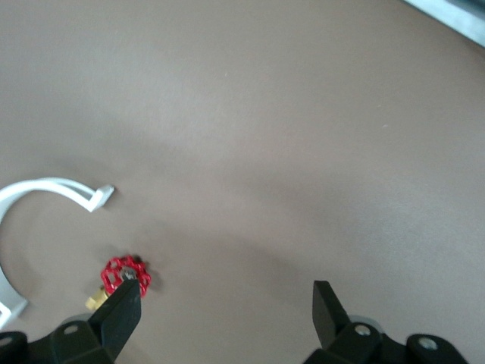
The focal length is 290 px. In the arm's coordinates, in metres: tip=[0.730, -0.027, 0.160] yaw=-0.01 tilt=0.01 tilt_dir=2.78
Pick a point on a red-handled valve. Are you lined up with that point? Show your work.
Red-handled valve: pixel (123, 268)
Spot straight below the gripper: (237, 228)
Gap right in the image: about -0.119 m
Gap up in the image: about -0.034 m
Image right, in the arm's axes = (cos(yaw), sin(yaw)) = (cos(-0.01), sin(-0.01)) = (1.000, -0.010)
Image up, in the arm's axes = (-sin(yaw), cos(yaw)) = (0.010, 1.000)
Move = gap right * image right + gap up * image up = -0.119 * (1.000, -0.010) + (-0.034) * (0.010, 1.000) = (-0.119, -0.033) m
Goal = tip + move = (0.730, -0.027) + (-0.119, -0.033) = (0.611, -0.060) m
Length of the move = sqrt((-0.119)^2 + (-0.033)^2) = 0.123 m
Lined up (within 0.02 m)? 0.123 >= 0.02, so no
